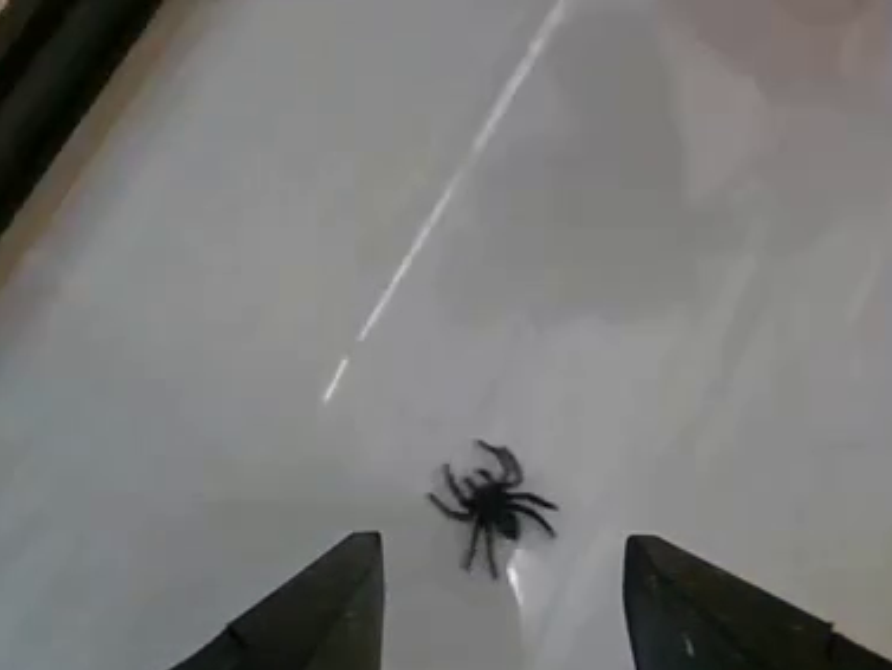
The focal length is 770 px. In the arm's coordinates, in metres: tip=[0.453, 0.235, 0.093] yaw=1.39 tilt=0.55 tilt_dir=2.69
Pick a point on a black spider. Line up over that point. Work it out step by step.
Black spider: at (490, 500)
Going straight down, the gripper lands at: (420, 572)
Error right in the image ~ 0.018 m
Error up in the image ~ 0.019 m
Image right, in the arm's axes = (cos(yaw), sin(yaw)) = (cos(1.39), sin(1.39)) = (0.180, 0.984)
Image up, in the arm's axes = (-sin(yaw), cos(yaw)) = (-0.984, 0.180)
Move = error right * image right + error up * image up = 0.018 * (0.180, 0.984) + 0.019 * (-0.984, 0.180) = (-0.015, 0.021) m
Target = tip + move = (0.453, 0.235) + (-0.015, 0.021) = (0.438, 0.256) m
Distance to move = sqrt((-0.015)**2 + 0.021**2) = 0.026 m
Lined up before the move (within 0.02 m)? 0.026 >= 0.02, so no
